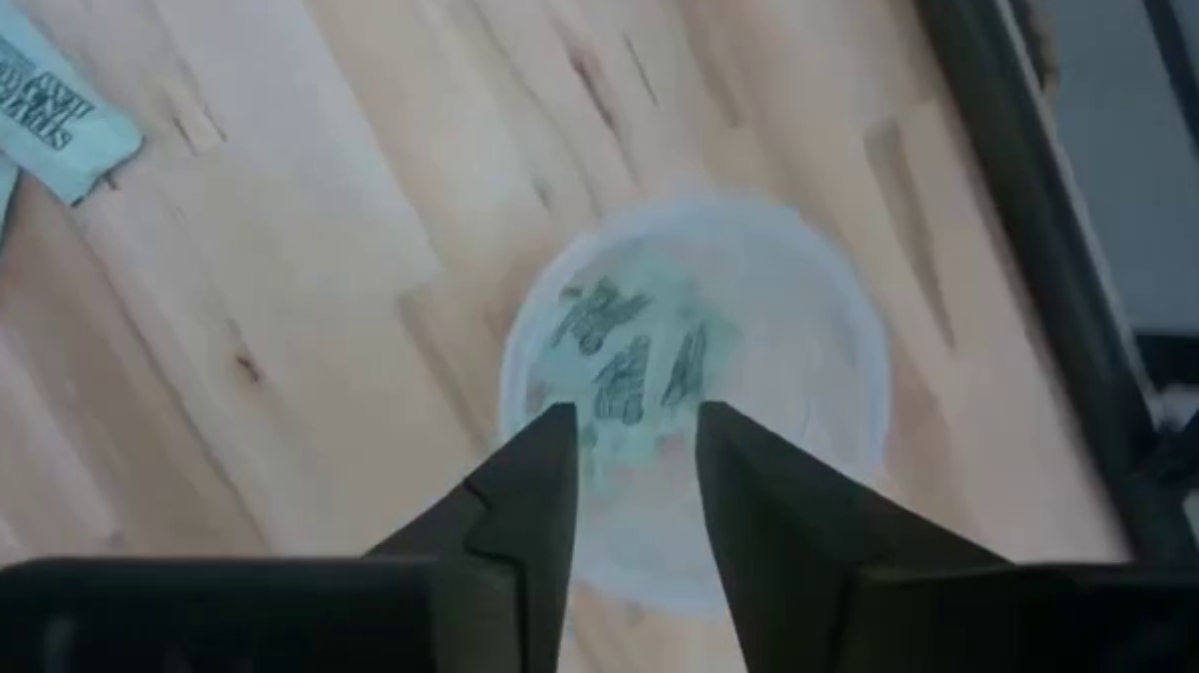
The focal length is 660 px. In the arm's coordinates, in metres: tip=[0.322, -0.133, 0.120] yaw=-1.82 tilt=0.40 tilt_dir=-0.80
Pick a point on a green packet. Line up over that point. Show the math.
Green packet: pixel (5, 79)
Spot straight below the gripper: (523, 357)
Gap right in the image ≈ -0.165 m
Gap up in the image ≈ 0.090 m
Image right, in the arm's axes = (cos(yaw), sin(yaw)) = (cos(-1.82), sin(-1.82)) = (-0.247, -0.969)
Image up, in the arm's axes = (-sin(yaw), cos(yaw)) = (0.969, -0.247)
Move = gap right · image right + gap up · image up = -0.165 · (-0.247, -0.969) + 0.090 · (0.969, -0.247) = (0.128, 0.138) m
Goal = tip + move = (0.322, -0.133) + (0.128, 0.138) = (0.450, 0.005) m
Distance to move = √(0.128² + 0.138²) = 0.188 m
Lined up already (within 0.02 m)? 0.188 ≥ 0.02, so no
